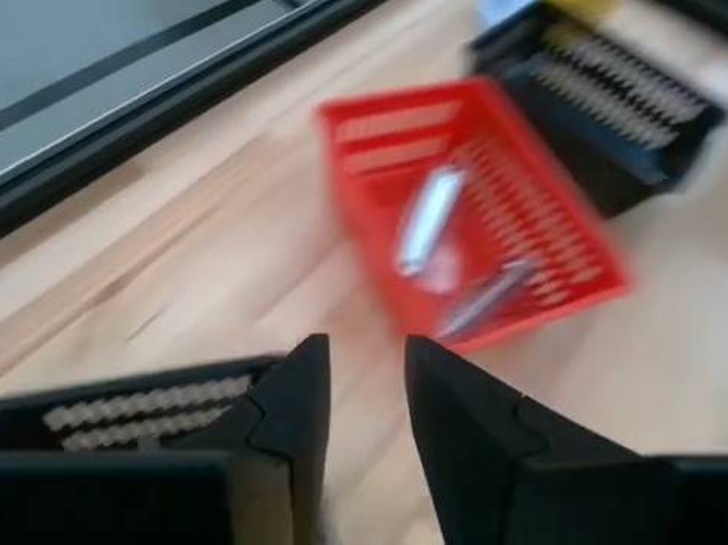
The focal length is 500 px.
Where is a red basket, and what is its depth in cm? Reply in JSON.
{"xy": [403, 132], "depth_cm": 29.9}
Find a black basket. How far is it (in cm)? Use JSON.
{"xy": [623, 122], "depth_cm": 36.5}
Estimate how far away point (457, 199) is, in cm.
30.7
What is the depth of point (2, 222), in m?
0.25
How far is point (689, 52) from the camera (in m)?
0.44
